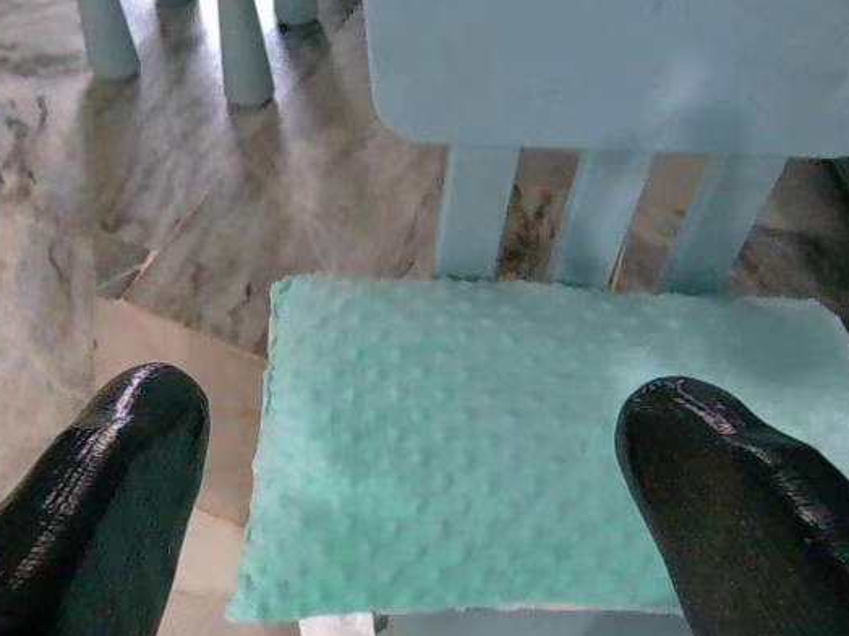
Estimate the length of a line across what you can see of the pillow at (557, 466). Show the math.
True span ≈ 21.6 cm
Opposite edges: (557, 285), (557, 606)
Span in the image = 606 - 285 = 321 px
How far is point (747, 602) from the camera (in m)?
0.07
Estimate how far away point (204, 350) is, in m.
0.86
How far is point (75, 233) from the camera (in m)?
0.94
